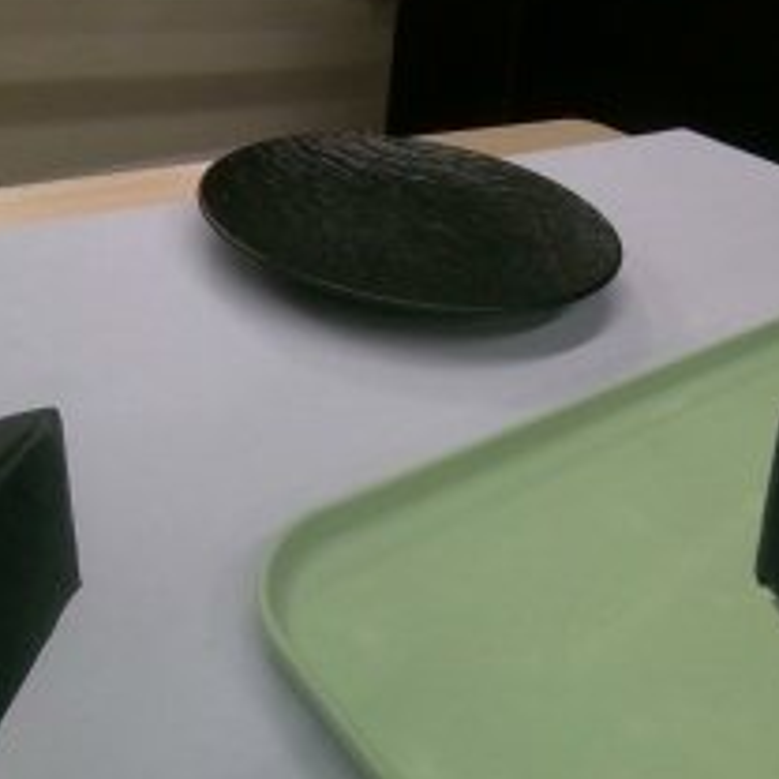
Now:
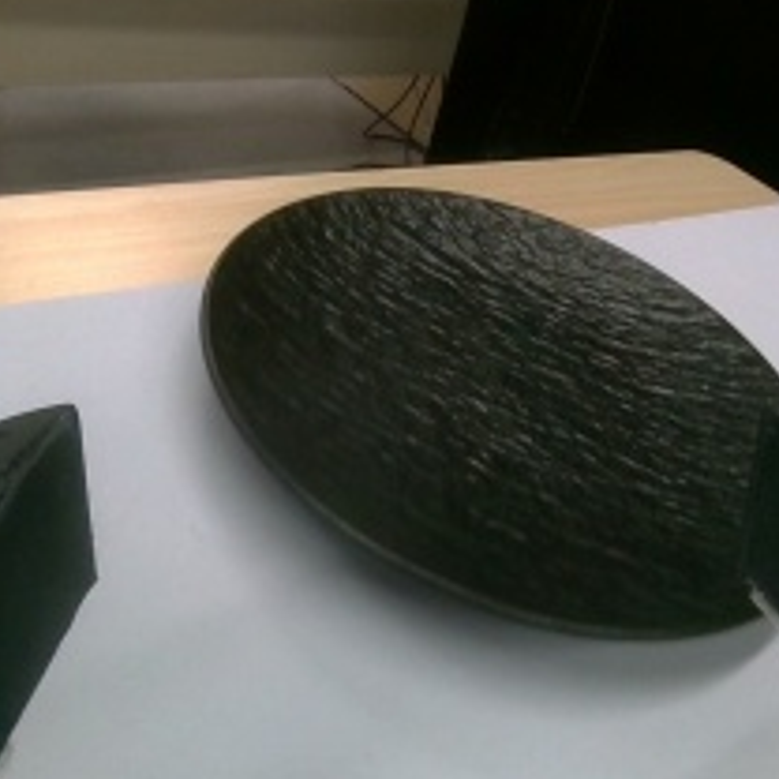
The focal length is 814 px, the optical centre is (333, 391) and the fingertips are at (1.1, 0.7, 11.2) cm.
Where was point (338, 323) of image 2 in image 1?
[290, 208]
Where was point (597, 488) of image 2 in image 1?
[471, 275]
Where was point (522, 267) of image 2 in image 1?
[416, 174]
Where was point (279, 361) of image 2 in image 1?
[252, 223]
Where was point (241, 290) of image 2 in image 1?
[223, 187]
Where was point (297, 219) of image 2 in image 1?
[253, 153]
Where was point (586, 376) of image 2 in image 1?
[465, 227]
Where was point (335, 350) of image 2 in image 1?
[289, 220]
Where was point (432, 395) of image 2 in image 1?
[358, 239]
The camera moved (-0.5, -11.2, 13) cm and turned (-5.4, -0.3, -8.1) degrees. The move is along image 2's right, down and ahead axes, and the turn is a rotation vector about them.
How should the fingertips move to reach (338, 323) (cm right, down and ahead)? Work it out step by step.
Same point in image 1: (290, 208)
Lens distortion: small
With the camera's turn undone = (290, 208) rotated by (5.4, 0.3, 8.1) degrees = (326, 122)
Shift in y = 122 - 323 = -201 px
Pixels from centre = 122 - 391 = -269 px
Depth = (focal length * move down - pixels from centre * move ahead) / shift = (814 * (-11.2) - (-269) * 13) / (-201) = (-9116.8 - (-3497)) / (-201) = -5619.8 / (-201) = 28.0 cm
Right of the camera = (x - centre x) * depth / focal length = (338 - 333) * 28.0 / 814 = 0.2 cm
Down from the camera = (y - centre y) * depth / focal length = (323 - 391) * 28.0 / 814 = -2.3 cm
Offset = (right, down, depth) - fingertips = (0.2, -2.3, 28.0) - (1.1, 0.7, 11.2) = (-0.9, -3.0, 16.8) cm
Between the fingers? no
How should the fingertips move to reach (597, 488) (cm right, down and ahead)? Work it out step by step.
Same point in image 1: (471, 275)
Lens distortion: small
With the camera's turn undone = (471, 275) rotated by (5.4, 0.3, 8.1) degrees = (498, 217)
Shift in y = 217 - 488 = -271 px
Pixels from centre = 217 - 391 = -174 px
Depth = (focal length * move down - pixels from centre * move ahead) / shift = (814 * (-11.2) - (-174) * 13) / (-271) = (-9116.8 - (-2262)) / (-271) = -6854.8 / (-271) = 25.3 cm
Right of the camera = (x - centre x) * depth / focal length = (597 - 333) * 25.3 / 814 = 8.2 cm
Down from the camera = (y - centre y) * depth / focal length = (488 - 391) * 25.3 / 814 = 3.0 cm
Offset = (right, down, depth) - fingertips = (8.2, 3.0, 25.3) - (1.1, 0.7, 11.2) = (7.1, 2.3, 14.1) cm
Between the fingers? no
